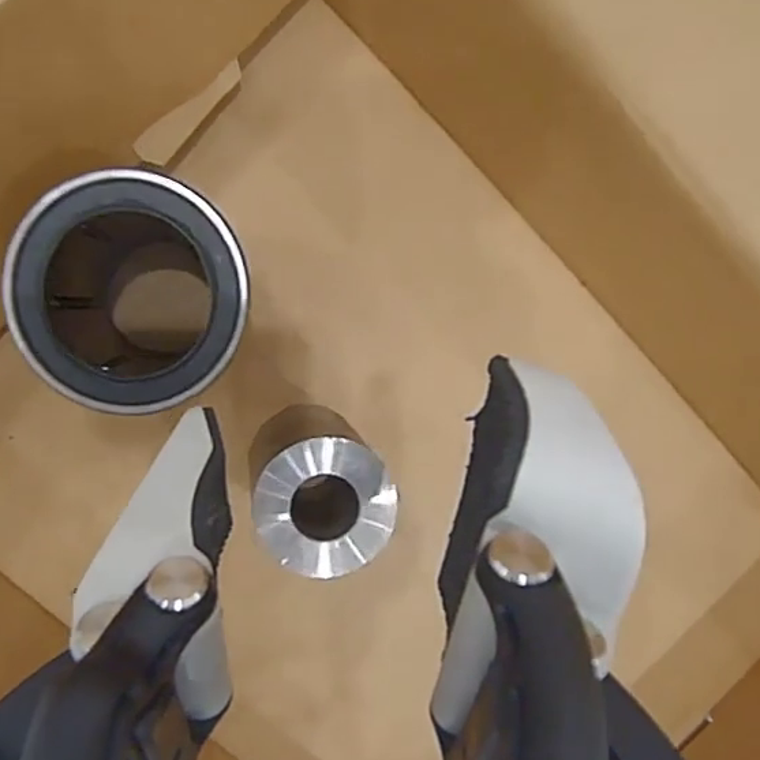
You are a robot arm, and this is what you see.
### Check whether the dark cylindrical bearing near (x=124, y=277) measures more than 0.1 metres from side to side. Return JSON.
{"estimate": false}

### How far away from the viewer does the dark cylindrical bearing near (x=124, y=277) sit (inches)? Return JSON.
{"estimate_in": 7.8}

